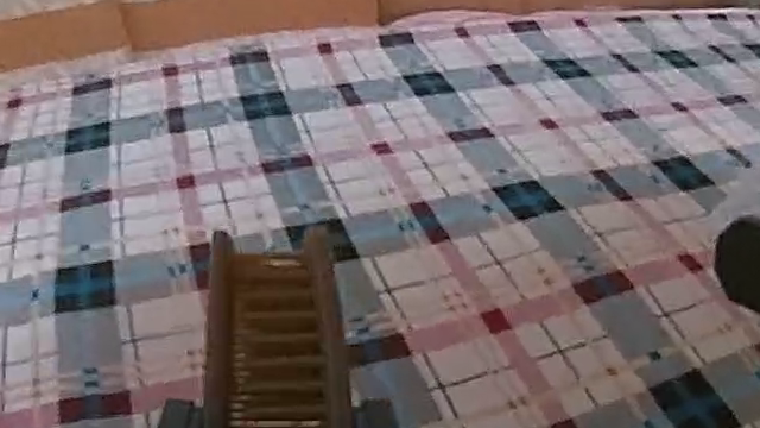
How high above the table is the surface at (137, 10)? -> Its height is 26 mm.
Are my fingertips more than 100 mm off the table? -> No
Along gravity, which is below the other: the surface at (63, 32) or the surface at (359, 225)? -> The surface at (359, 225) is lower.
